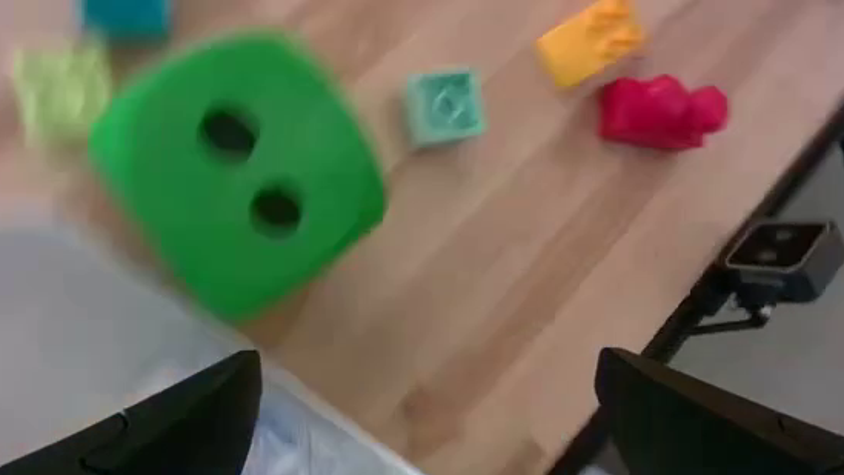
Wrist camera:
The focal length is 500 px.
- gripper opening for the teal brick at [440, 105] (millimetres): 38
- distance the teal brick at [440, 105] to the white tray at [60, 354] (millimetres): 202
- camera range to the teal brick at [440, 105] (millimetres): 239
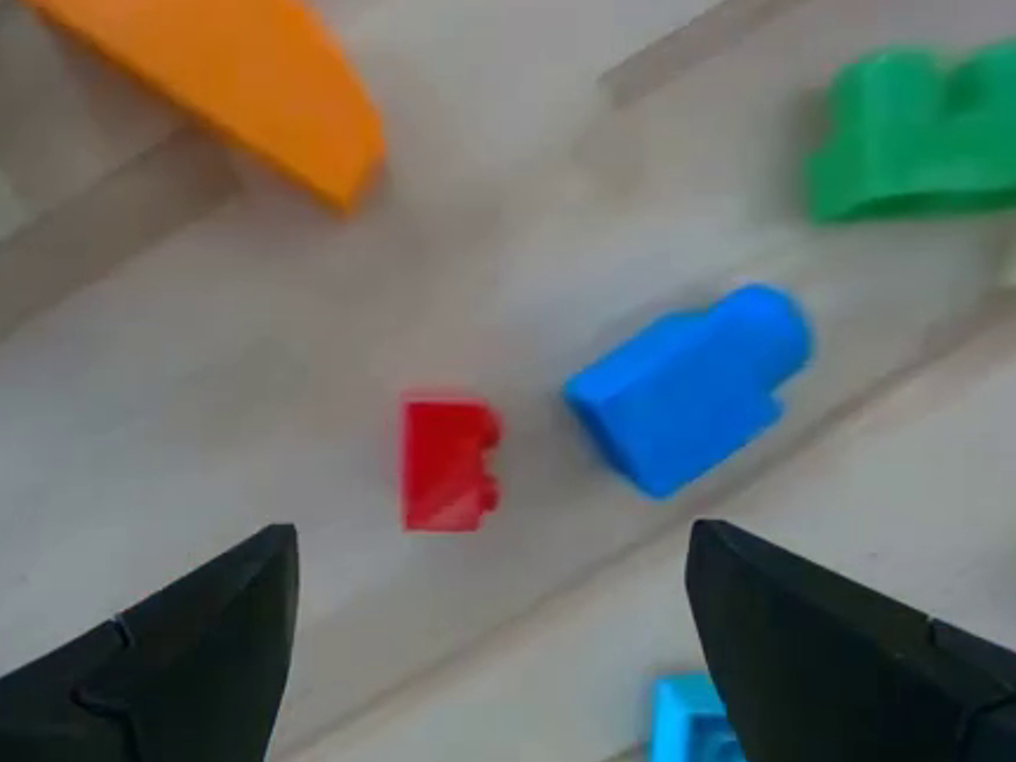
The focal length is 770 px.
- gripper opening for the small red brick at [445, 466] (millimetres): 22
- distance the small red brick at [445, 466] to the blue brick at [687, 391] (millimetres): 62
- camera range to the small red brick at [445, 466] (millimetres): 187
